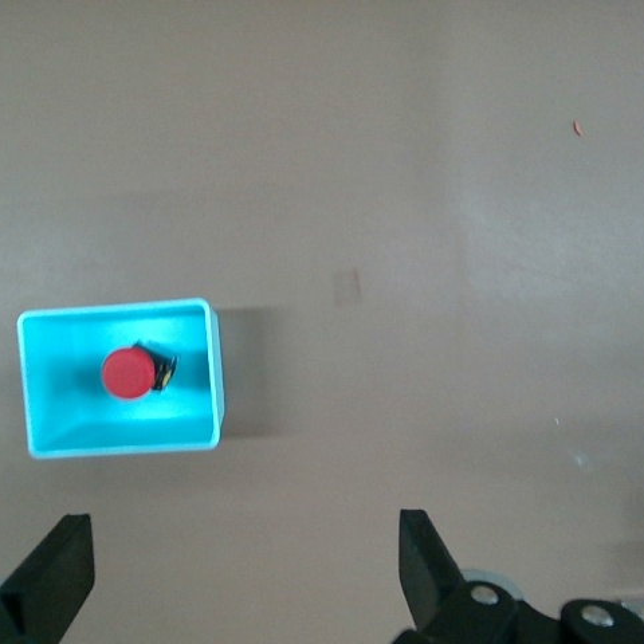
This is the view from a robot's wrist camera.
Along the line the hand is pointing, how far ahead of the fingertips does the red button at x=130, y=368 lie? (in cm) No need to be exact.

Estimated 21 centimetres.

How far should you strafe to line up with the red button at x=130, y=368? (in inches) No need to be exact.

That's 4 inches left.

